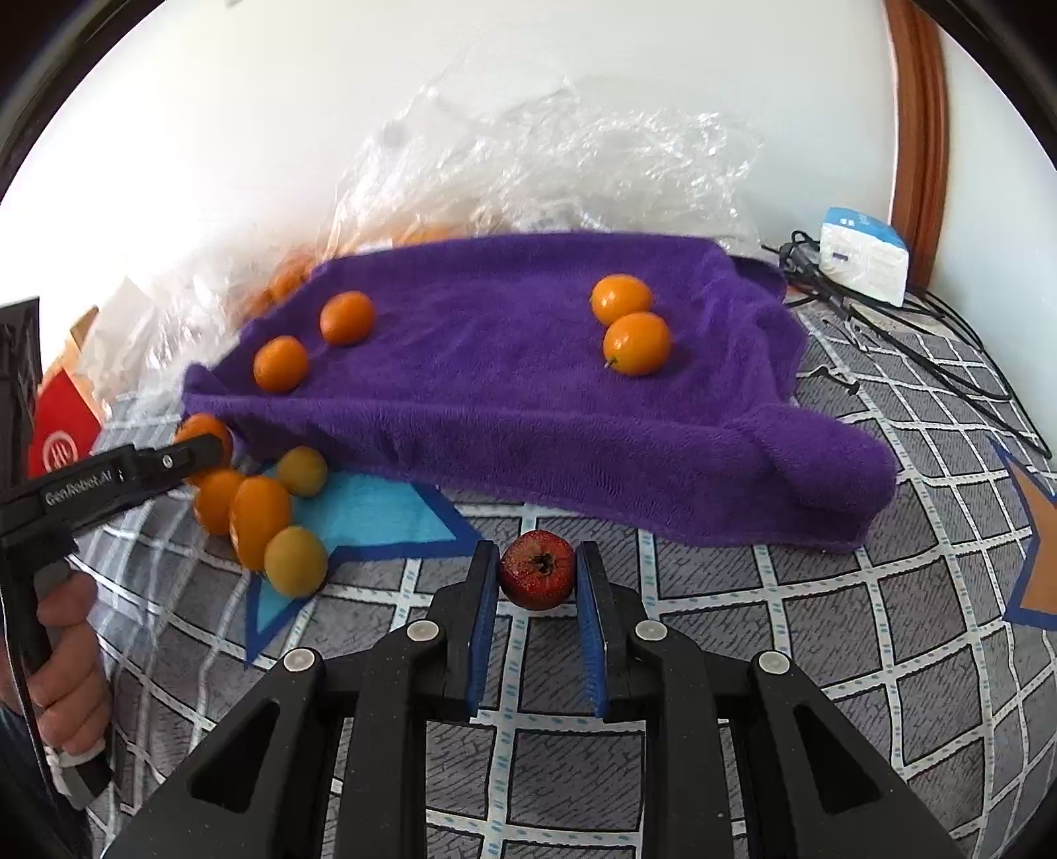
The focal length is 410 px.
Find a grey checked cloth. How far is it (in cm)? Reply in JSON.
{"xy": [793, 628], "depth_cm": 10.4}
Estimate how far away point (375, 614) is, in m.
0.13
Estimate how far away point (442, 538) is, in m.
0.15
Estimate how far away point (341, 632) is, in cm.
12.5
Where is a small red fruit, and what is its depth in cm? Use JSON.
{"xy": [536, 570], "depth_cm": 10.6}
